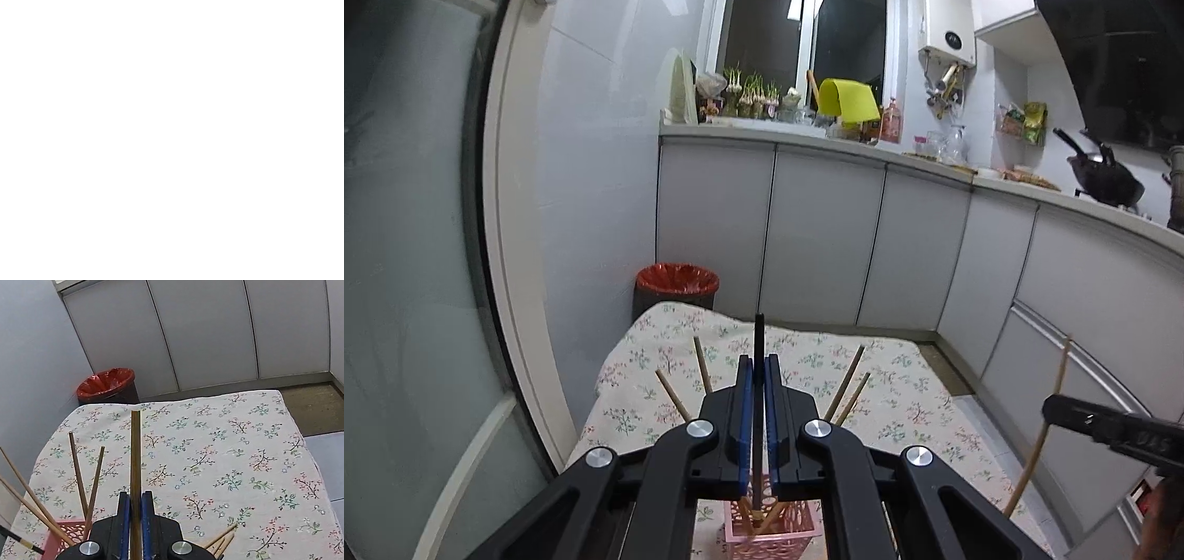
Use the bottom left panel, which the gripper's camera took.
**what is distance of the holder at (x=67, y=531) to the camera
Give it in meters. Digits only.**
0.316

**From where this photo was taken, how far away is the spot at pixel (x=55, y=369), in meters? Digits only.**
0.893

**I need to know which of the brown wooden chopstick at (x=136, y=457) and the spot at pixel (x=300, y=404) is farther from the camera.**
spot at pixel (x=300, y=404)

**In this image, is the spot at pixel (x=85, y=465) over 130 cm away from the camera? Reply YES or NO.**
NO.

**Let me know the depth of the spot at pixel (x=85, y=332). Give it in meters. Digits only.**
1.080

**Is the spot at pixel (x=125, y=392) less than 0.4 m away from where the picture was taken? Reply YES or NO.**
NO.

